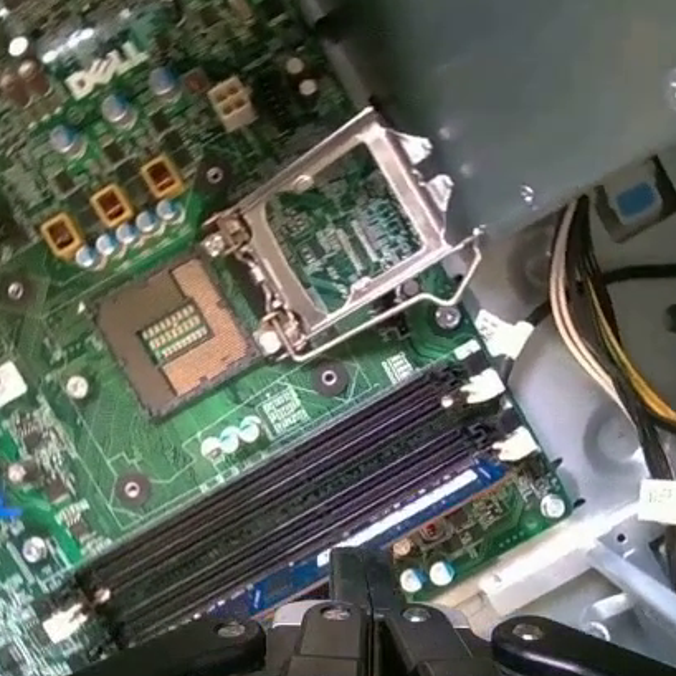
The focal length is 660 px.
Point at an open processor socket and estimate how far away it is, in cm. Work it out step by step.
Pixel: (174, 326)
Opposite edges: (142, 281), (207, 390)
Apparent span = √((207 - 142)² + (390 - 281)²) = 127 px
Physical span ≈ 4.1 cm
Depth = focal length · physical span / apparent span = 660 · 4.1 / 127 = 21.3 cm
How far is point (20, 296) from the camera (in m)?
0.212
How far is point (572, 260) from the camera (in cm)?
20.2
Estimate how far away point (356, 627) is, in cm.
11.2
